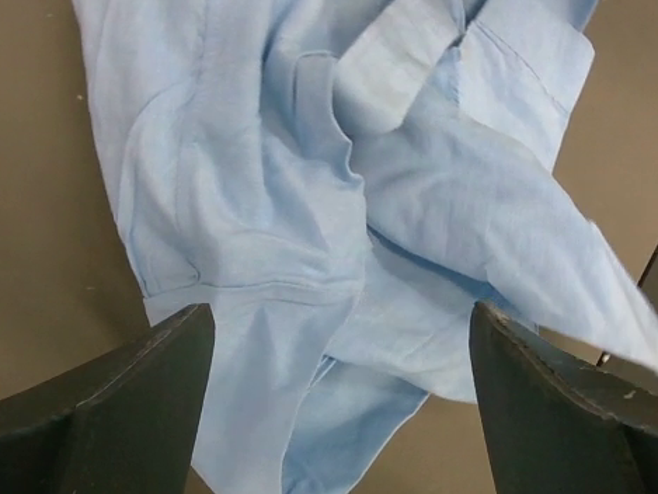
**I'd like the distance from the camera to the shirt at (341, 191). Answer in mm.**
253 mm.

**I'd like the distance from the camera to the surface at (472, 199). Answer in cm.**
27.8 cm.

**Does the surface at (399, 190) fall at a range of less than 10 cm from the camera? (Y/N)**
N.

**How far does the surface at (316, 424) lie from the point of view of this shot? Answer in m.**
0.309 m.

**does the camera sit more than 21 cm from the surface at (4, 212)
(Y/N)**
Y.

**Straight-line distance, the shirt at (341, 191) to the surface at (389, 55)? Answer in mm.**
91 mm.

